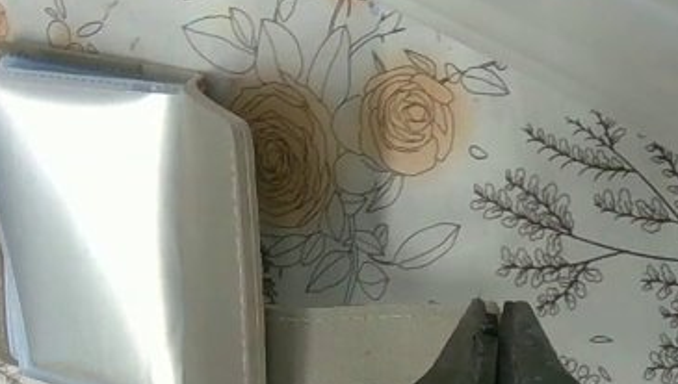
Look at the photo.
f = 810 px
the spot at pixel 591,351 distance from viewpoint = 172 mm
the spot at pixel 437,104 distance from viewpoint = 187 mm
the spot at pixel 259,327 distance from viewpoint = 217 mm
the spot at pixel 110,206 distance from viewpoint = 234 mm
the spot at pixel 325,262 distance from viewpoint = 213 mm
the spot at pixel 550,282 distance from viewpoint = 176 mm
